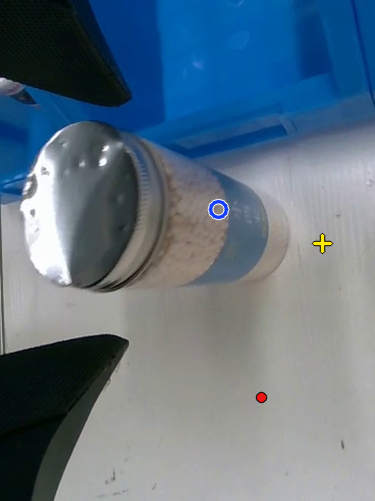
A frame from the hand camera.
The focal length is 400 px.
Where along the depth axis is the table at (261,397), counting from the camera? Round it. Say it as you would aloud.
Twenty-five centimetres.
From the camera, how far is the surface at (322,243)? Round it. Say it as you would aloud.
Twenty-three centimetres.
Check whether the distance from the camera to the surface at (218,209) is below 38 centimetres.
Yep.
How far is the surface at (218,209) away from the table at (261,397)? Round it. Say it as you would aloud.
Fifteen centimetres.
